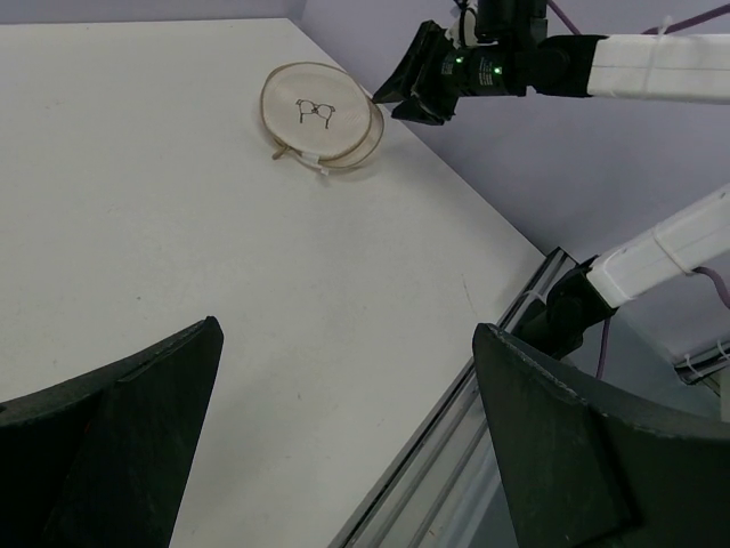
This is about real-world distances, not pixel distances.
distance pixel x=400, y=75 to pixel x=107, y=260	42.2cm.
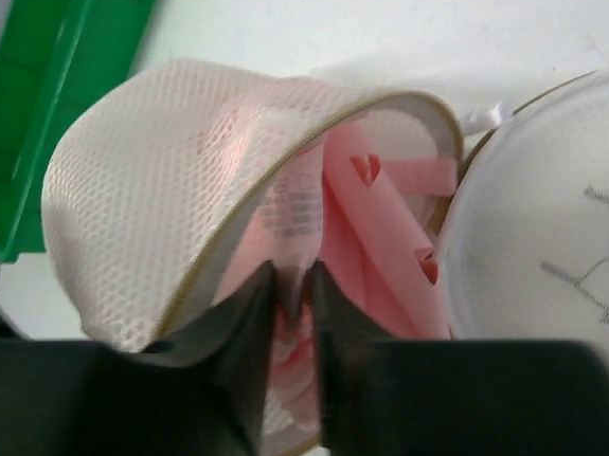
distance pixel x=168, y=166 to pixel x=77, y=159	4.5cm.
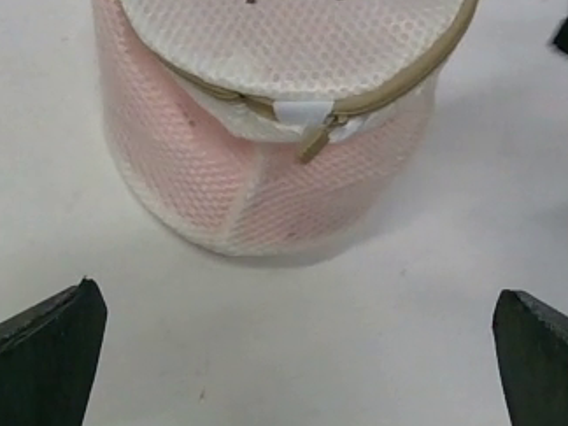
distance pixel x=216, y=262 to pixel x=6, y=23	17.4cm.
